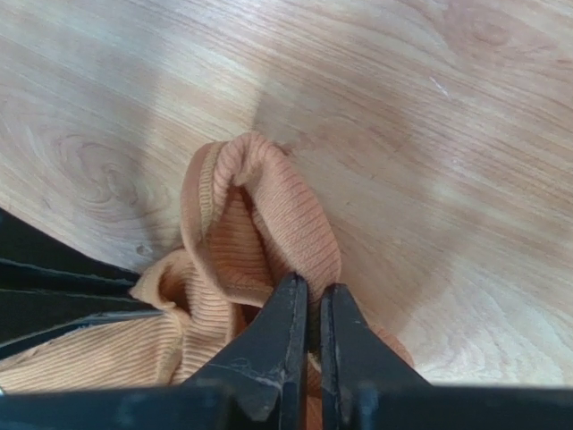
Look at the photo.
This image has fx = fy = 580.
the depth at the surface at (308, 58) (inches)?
~6.8 inches
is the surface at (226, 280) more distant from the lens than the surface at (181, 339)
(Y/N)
N
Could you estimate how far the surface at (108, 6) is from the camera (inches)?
~7.8 inches
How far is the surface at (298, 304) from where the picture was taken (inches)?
~4.7 inches
